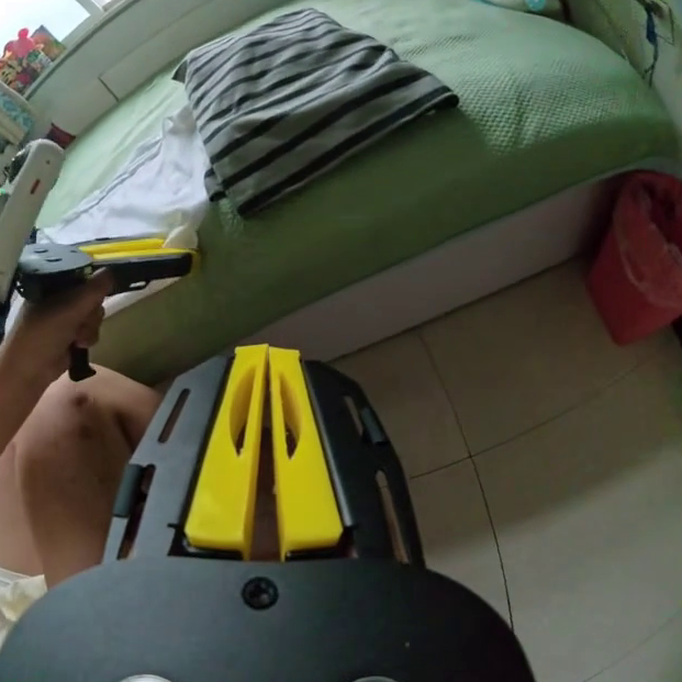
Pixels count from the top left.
<question>what is distance between pixel <454, 440> and pixel <525, 358>
Options: 114mm | 498mm | 238mm</question>
<answer>238mm</answer>
<question>Tell me which of pixel <525, 358> and pixel <407, 157> sits nearer to the lens.
Options: pixel <407, 157> | pixel <525, 358></question>
<answer>pixel <407, 157></answer>
<question>Under 400mm from the camera, pixel <434, 152>?
Options: No | Yes</question>
<answer>Yes</answer>
<question>Okay, how far behind pixel <306, 194> does pixel <544, 346> sit?
Options: 669mm | 329mm | 1357mm | 162mm</question>
<answer>329mm</answer>
<question>How far off is pixel <282, 302> from whoever took this picture?
Options: 200mm | 359mm | 643mm</question>
<answer>359mm</answer>
<question>So how far away from us is pixel <454, 440> in this picture?
Options: 602mm | 281mm</question>
<answer>602mm</answer>
